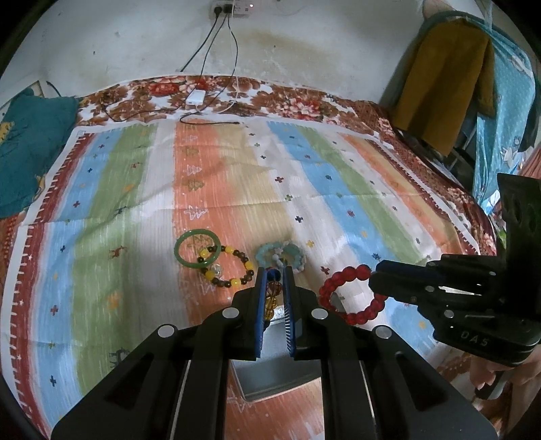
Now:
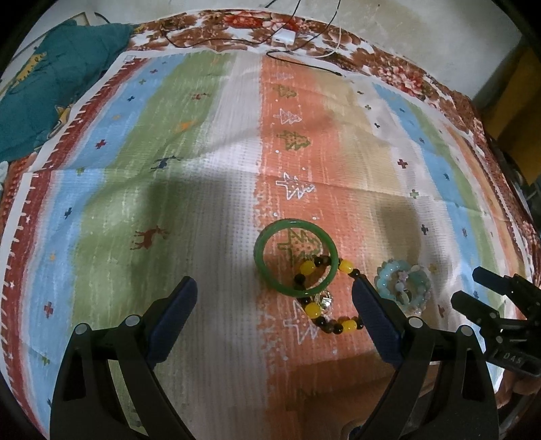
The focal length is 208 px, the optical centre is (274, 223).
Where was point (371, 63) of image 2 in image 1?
[269, 102]
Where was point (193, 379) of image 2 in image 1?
[147, 323]
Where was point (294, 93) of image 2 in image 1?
[197, 151]
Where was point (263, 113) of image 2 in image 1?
[176, 170]
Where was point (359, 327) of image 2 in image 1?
[243, 283]
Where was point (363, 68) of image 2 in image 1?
[261, 109]
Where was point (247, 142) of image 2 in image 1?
[165, 191]
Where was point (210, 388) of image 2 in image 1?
[157, 327]
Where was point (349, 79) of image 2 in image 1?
[244, 125]
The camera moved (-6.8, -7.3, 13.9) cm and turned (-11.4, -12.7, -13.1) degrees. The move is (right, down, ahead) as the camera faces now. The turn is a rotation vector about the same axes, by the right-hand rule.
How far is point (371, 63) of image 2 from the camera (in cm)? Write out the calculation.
In image 1: (269, 102)
Lens distortion: too large to triangulate
Estimated depth ≈ 51.2 cm
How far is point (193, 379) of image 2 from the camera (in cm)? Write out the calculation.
In image 1: (147, 323)
Lens distortion: too large to triangulate
Estimated depth ≈ 11.9 cm
